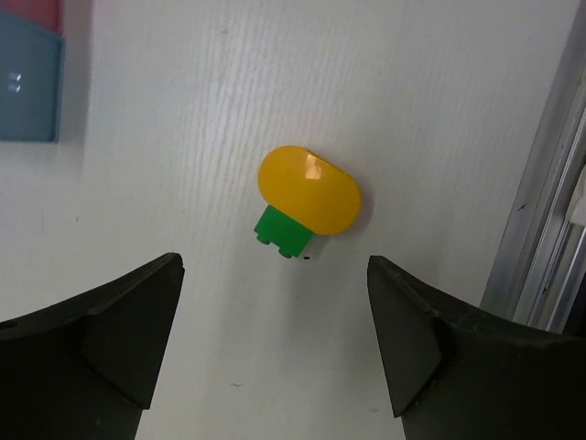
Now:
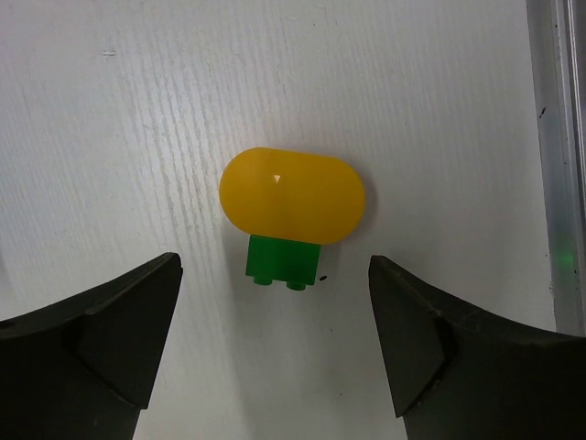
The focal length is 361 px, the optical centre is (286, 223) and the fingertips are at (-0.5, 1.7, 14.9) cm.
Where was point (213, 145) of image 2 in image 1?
[269, 128]
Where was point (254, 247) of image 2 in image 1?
[267, 214]
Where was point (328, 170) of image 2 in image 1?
[341, 182]
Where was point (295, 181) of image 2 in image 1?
[315, 181]
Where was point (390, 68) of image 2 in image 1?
[420, 128]
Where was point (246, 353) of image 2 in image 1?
[230, 287]
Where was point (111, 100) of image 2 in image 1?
[209, 64]
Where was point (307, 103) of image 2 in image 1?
[349, 127]
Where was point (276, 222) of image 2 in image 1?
[291, 204]
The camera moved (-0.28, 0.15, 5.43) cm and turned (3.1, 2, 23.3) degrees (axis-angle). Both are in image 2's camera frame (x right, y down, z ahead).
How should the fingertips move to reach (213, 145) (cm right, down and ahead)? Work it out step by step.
Same point in image 1: (269, 128)
Lens distortion: small
With the camera's turn undone = (269, 128) rotated by (-3.1, -2, -23.3) degrees = (225, 165)
Shift in y = 165 - 145 = 20 px
Pixels from centre = 165 - 223 = -58 px
Depth = (focal length × move down - pixels from centre × move ahead) / shift = (361 × 0.15 - (-58) × 5.43) / 20 = (54.15 - (-314.94)) / 20 = 369.09 / 20 = 18.5 cm
Right of the camera = (x - centre x) × depth / focal length = (213 - 286) × 18.5 / 361 = -3.7 cm
Down from the camera = (y - centre y) × depth / focal length = (145 - 223) × 18.5 / 361 = -4.0 cm
Offset = (right, down, depth) - fingertips = (-3.7, -4.0, 18.5) - (-0.5, 1.7, 14.9) = (-3.2, -5.7, 3.6) cm
Between the fingers? no
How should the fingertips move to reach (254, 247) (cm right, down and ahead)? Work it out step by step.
Same point in image 1: (267, 214)
Lens distortion: small
With the camera's turn undone = (267, 214) rotated by (-3.1, -2, -23.3) degrees = (257, 244)
Shift in x = 257 - 254 = 3 px, too small to triangulate
Depth ≈ 16.4 cm
Right of the camera = (x - centre x) × depth / focal length = (254 - 286) × 16.4 / 361 = -1.5 cm
Down from the camera = (y - centre y) × depth / focal length = (247 - 223) × 16.4 / 361 = 1.1 cm
Offset = (right, down, depth) - fingertips = (-1.5, 1.1, 16.4) - (-0.5, 1.7, 14.9) = (-1.0, -0.6, 1.5) cm
Between the fingers? maybe
